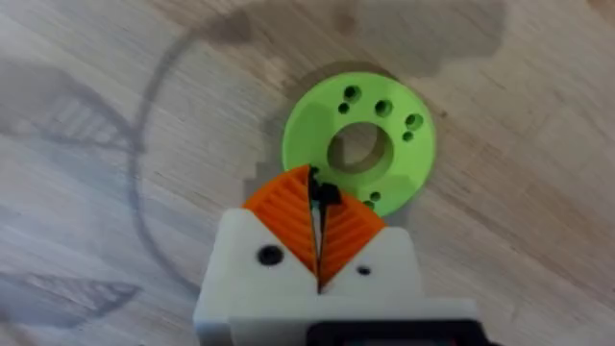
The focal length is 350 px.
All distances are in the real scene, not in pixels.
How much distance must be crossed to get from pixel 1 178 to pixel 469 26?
0.29m

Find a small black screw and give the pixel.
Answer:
(325,195)

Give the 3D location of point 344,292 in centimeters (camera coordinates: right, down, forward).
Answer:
(1.1, 4.3, 12.1)

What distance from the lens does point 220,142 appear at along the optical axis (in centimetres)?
21.1

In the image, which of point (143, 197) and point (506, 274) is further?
point (506, 274)

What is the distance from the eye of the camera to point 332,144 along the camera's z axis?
210 mm

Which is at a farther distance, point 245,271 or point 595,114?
point 595,114

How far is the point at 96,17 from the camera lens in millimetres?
185

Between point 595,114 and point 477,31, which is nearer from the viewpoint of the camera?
point 477,31

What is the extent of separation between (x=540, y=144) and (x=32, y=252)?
0.34 metres

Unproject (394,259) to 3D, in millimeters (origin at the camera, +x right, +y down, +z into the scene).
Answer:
(33, 37, 142)

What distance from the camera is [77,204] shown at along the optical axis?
219 millimetres

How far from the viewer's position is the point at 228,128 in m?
0.21

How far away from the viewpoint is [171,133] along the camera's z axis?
20.8cm

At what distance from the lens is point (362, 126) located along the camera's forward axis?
0.21 meters

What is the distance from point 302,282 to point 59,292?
21.1 cm

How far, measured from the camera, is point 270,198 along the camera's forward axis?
172 millimetres

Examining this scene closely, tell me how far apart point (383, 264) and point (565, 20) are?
7.03 inches

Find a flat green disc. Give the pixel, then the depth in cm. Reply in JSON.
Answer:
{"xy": [360, 144], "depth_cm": 21.0}
